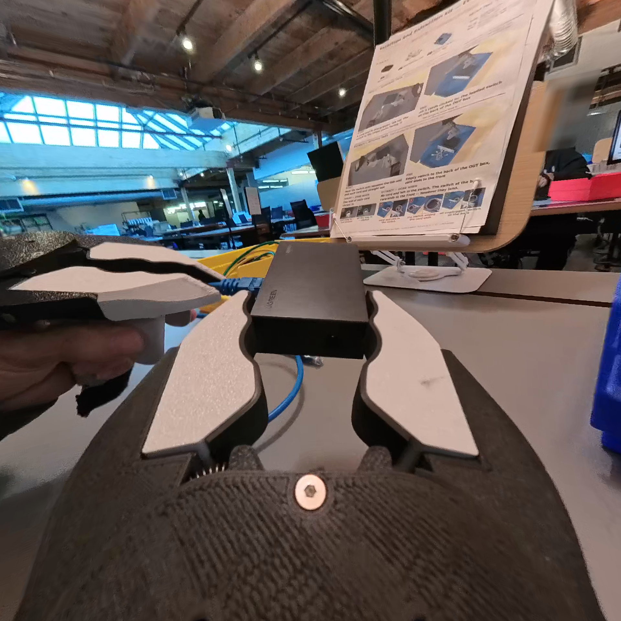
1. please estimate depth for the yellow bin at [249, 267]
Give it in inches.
16.9
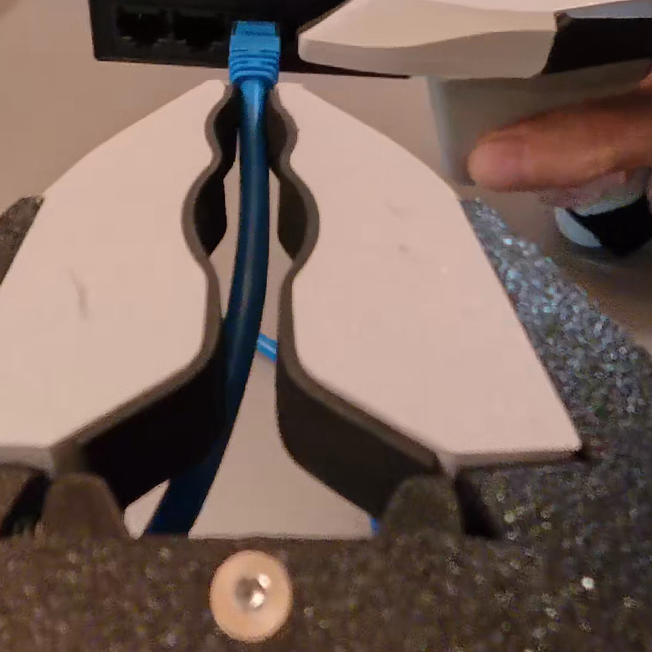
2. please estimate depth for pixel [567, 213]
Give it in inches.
10.0
